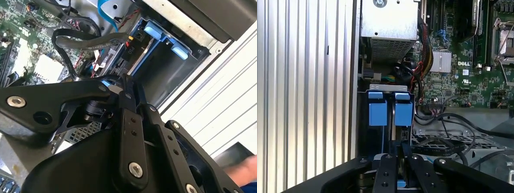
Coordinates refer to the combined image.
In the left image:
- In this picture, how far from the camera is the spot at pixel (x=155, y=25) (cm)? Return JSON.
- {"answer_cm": 15}
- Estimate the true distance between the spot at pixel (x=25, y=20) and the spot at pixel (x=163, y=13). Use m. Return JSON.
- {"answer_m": 0.26}
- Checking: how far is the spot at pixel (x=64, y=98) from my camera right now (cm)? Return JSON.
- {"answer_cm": 9}
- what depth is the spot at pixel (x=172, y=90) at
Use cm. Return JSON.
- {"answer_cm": 18}
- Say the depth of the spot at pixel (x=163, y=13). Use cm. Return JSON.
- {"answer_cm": 13}
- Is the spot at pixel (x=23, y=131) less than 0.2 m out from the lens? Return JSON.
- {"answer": true}
